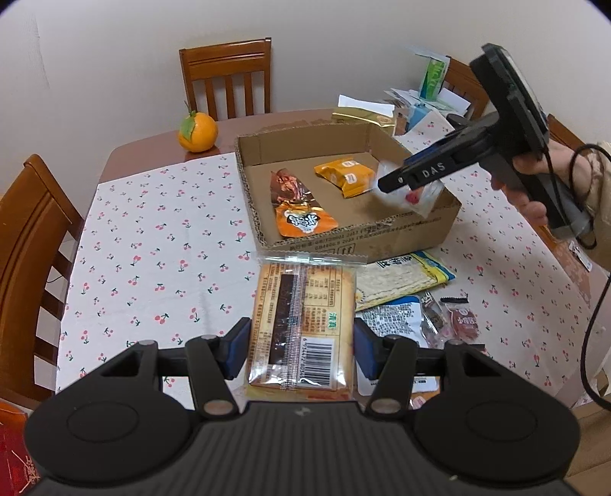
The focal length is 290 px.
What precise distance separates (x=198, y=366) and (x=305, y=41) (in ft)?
4.62

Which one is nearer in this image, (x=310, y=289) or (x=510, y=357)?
(x=310, y=289)

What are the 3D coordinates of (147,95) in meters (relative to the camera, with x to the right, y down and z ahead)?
(-0.694, -0.722, 0.989)

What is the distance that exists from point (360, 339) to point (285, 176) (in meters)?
0.32

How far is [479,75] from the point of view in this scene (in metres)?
0.15

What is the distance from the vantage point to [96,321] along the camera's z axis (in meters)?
0.28

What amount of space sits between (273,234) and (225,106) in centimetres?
105.8

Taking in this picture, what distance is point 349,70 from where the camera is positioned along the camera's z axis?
3.953 ft

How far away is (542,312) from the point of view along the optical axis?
1.001 feet

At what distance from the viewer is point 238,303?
1.023 ft

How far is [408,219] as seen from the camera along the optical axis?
0.30 m

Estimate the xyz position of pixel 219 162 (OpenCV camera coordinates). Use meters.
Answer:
(-0.155, -0.175, 0.496)

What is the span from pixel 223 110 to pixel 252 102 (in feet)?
0.46

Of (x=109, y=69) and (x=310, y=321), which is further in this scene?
(x=109, y=69)

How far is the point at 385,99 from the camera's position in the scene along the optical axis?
1.33m

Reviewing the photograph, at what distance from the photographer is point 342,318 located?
0.14 metres
